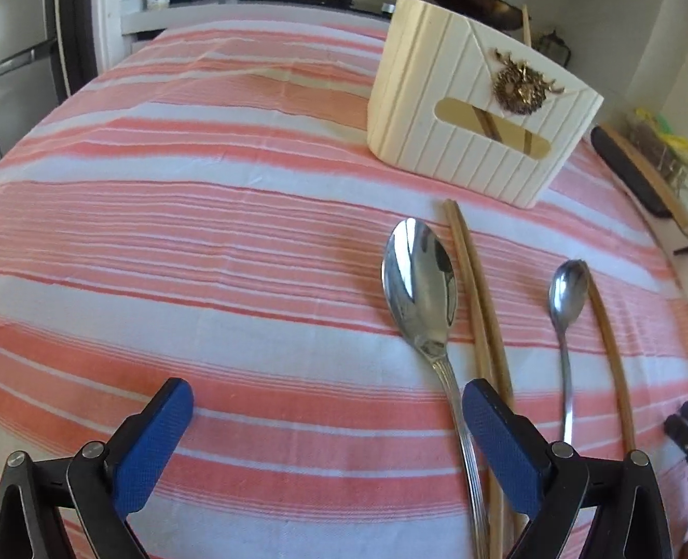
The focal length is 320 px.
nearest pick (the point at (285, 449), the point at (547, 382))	point at (285, 449)
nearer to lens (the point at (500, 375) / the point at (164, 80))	point at (500, 375)
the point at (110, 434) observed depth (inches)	3.4
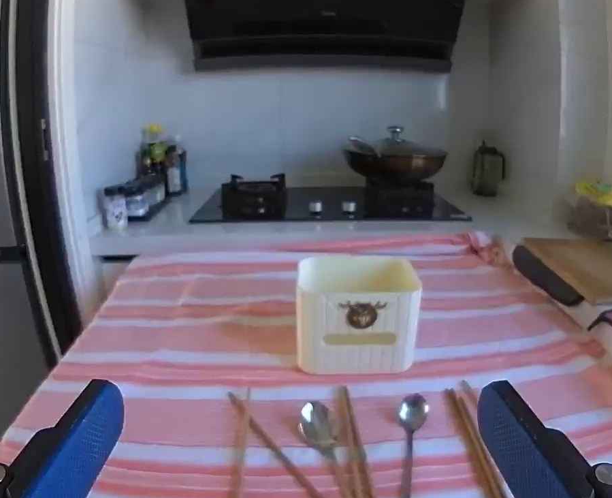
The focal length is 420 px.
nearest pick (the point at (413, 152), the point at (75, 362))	point at (75, 362)
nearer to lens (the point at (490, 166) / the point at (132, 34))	point at (132, 34)
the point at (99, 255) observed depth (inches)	38.0
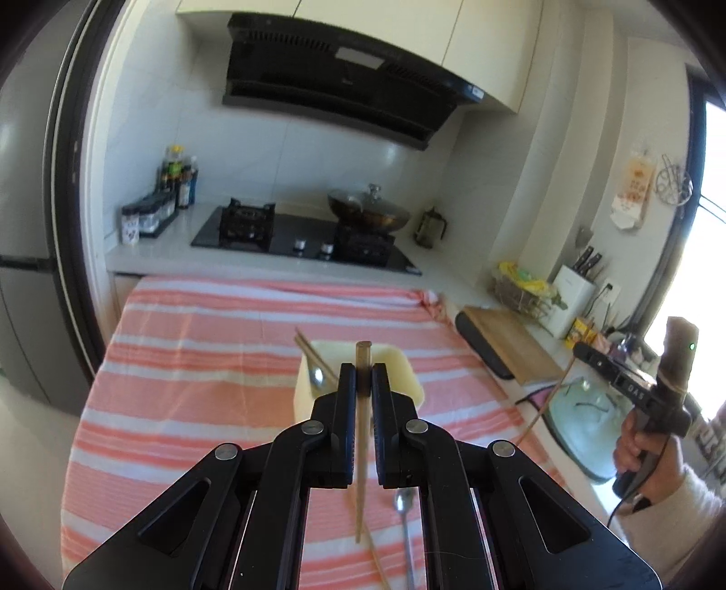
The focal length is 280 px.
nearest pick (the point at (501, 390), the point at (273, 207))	point at (501, 390)
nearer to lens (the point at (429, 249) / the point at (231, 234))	point at (231, 234)
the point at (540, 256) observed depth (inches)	36.4
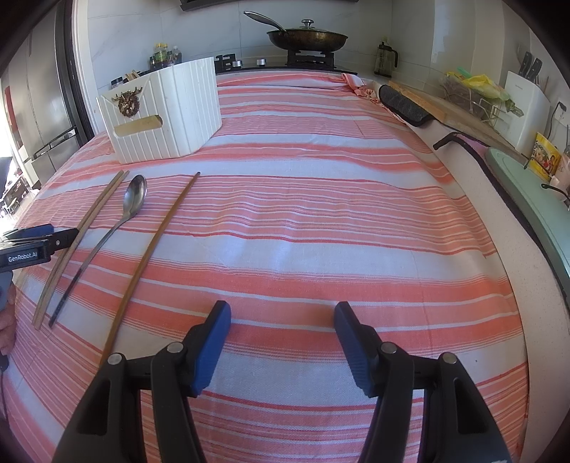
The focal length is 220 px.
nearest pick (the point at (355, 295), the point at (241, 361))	point at (241, 361)
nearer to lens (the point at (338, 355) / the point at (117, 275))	point at (338, 355)
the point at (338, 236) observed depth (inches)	6.2
